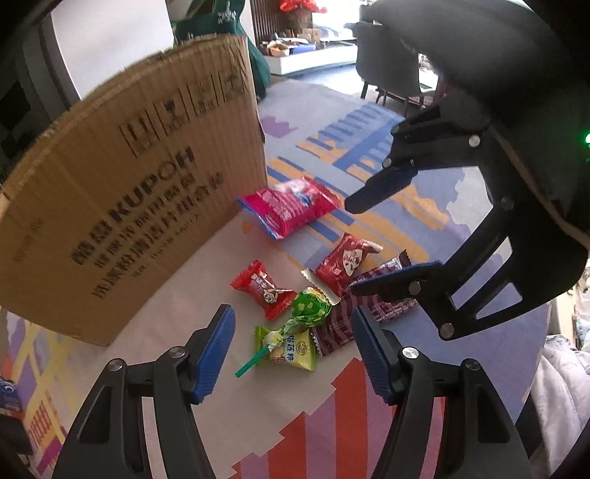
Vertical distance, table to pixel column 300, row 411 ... 0.0 centimetres
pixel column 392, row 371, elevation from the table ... 8.4 centimetres
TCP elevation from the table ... 3.2 centimetres
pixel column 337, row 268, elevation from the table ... 2.3 centimetres
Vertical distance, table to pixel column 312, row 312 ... 2.7 centimetres
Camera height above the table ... 16.4 centimetres
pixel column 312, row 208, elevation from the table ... 1.7 centimetres
